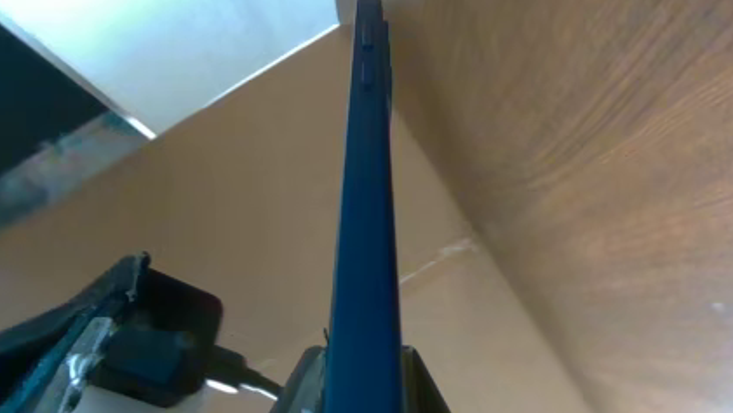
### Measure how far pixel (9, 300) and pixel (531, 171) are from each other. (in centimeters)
85.6 cm

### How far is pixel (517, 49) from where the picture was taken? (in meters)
That's 0.411 m.

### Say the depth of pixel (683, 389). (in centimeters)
The camera is 48.1 cm from pixel (683, 389).

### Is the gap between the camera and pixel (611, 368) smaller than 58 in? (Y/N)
Y

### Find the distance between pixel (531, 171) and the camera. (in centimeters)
It's about 51.9 cm away.

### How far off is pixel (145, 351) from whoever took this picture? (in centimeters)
21.1 cm, roughly.

